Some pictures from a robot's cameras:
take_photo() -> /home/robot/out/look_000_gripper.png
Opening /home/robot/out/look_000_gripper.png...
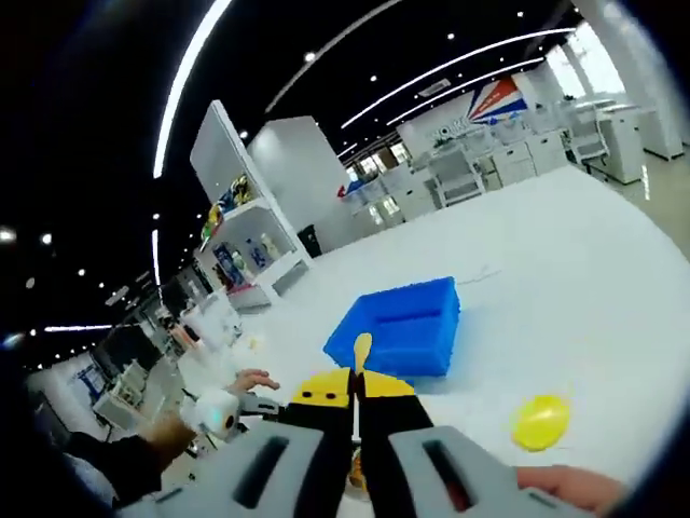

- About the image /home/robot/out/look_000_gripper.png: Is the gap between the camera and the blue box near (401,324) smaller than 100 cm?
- yes
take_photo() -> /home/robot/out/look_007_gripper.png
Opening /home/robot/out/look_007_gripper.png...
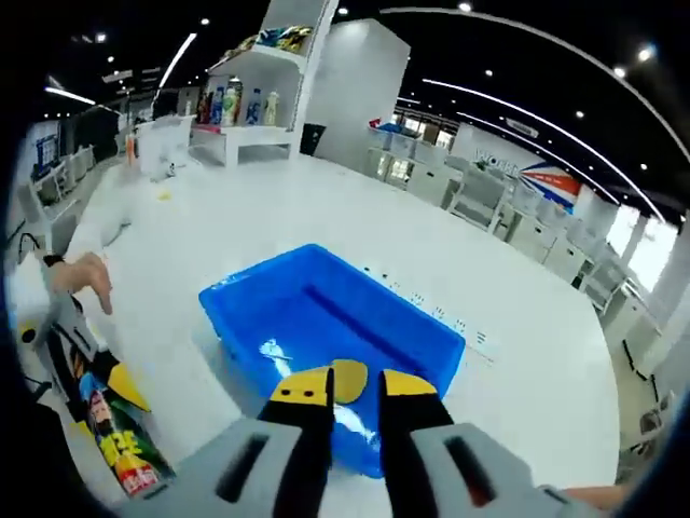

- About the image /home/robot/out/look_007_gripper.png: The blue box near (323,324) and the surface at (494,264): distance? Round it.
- Looks like 50 cm.
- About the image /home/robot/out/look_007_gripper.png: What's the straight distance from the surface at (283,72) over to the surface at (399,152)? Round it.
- ~175 cm
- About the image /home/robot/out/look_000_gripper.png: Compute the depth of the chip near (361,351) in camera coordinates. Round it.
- I'd say 13 cm.
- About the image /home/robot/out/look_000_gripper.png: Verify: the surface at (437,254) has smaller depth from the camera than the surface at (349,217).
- yes
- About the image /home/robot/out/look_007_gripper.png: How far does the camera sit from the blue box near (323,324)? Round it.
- 28 cm or so.
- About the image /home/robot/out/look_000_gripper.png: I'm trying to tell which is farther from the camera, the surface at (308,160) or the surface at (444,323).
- The surface at (308,160) is more distant.
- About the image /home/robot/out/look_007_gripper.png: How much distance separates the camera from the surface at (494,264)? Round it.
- It's about 55 cm away.
